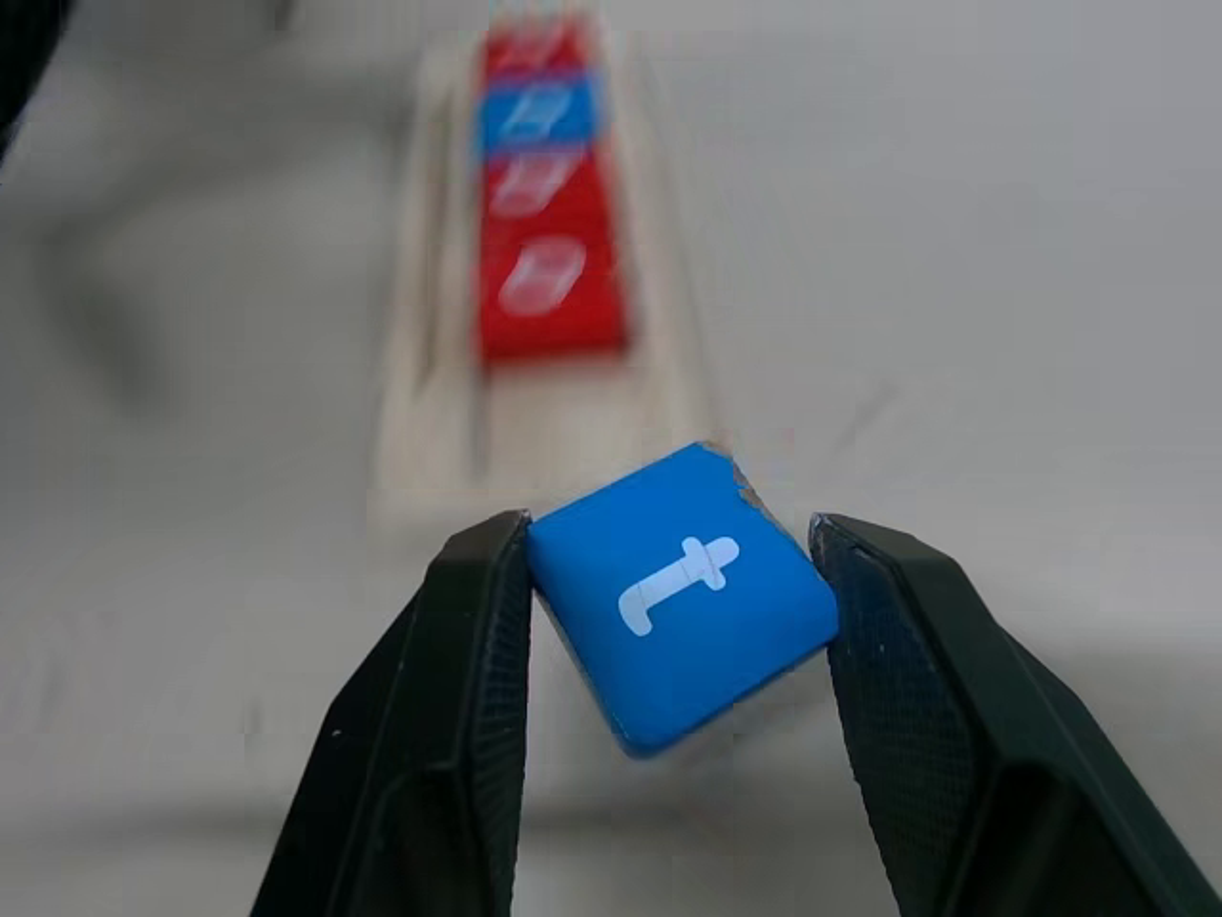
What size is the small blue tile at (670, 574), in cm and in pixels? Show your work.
Actual size ~ 3.3 cm
Edge pixels: (615, 482), (743, 695)
Size in the image = sqrt((743 - 615)**2 + (695 - 482)**2) = 249 px
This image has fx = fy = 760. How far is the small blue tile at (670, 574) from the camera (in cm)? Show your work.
Distance from the camera = focal length * actual size / size in the image = 760 * 3.3 / 249 = 10.1 cm
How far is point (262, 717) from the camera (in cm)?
12.1
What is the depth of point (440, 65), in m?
0.23
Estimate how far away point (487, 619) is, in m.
0.08
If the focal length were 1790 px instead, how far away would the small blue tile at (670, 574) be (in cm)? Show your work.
Distance from the camera = focal length * actual size / size in the image = 1790 * 3.3 / 249 = 23.7 cm
